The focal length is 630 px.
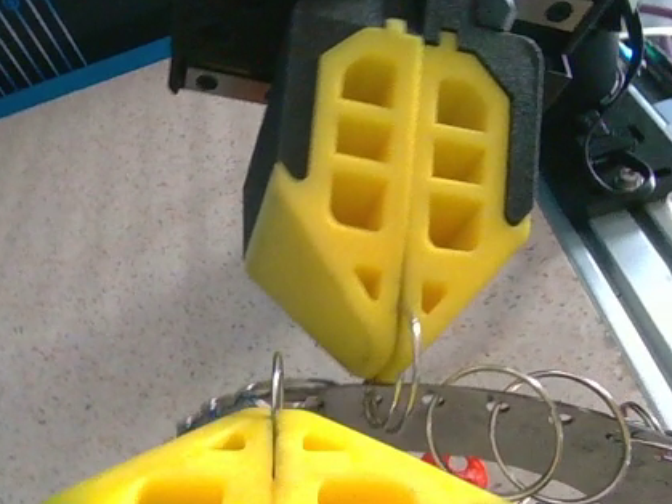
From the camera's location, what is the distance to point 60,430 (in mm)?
362

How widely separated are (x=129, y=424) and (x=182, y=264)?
117 millimetres

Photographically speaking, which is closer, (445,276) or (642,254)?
(445,276)

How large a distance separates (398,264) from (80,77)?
660 mm

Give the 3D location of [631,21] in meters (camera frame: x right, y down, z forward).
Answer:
(0.151, -0.119, 0.332)

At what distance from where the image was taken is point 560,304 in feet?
1.101

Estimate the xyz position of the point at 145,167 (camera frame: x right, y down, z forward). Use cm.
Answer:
(-16.0, -7.1, 50.9)

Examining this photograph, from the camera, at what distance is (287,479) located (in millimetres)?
71

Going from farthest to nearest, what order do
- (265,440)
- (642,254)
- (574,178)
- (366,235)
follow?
(574,178)
(642,254)
(366,235)
(265,440)

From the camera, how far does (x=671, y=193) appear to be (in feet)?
1.178

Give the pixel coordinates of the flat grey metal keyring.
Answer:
(651, 467)

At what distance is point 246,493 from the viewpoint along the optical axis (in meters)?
0.068

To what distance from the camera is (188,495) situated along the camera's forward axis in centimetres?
7.0

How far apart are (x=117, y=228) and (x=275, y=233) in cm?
38.4

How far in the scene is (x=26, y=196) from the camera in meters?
0.530

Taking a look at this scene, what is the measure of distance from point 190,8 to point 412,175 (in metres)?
0.067

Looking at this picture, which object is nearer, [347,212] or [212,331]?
[347,212]

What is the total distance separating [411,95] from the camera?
0.118m
